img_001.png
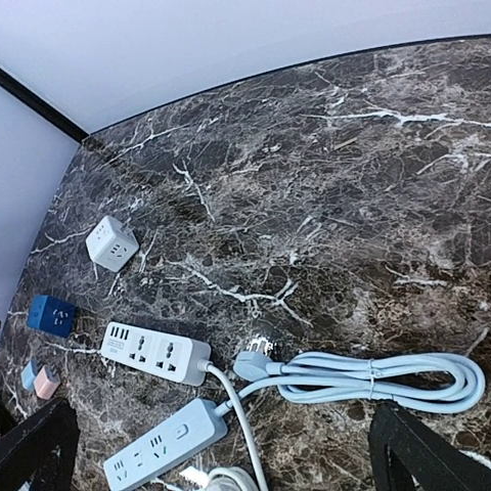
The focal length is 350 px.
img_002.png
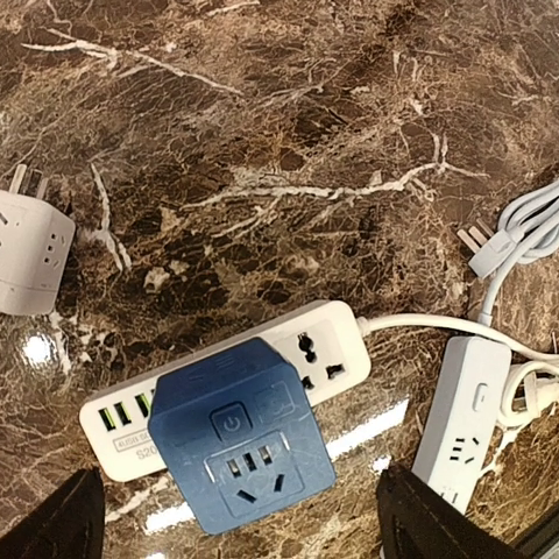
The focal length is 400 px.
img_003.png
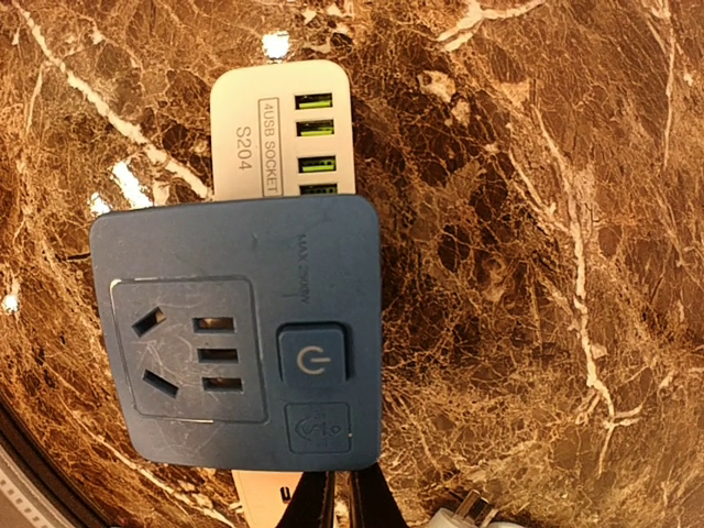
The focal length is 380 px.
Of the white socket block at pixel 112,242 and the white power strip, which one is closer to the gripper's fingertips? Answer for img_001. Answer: The white power strip
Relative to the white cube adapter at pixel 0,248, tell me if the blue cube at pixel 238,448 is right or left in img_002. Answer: Right
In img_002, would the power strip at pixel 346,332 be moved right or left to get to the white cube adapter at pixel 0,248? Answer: Left
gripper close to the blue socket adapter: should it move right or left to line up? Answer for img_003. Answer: Left
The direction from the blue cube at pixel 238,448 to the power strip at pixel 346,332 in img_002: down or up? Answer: Up
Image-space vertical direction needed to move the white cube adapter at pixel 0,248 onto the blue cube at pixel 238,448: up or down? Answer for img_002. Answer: Down
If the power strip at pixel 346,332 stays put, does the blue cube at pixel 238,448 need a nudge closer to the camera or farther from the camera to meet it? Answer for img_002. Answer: Farther
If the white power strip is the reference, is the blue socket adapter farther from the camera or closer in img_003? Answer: Closer
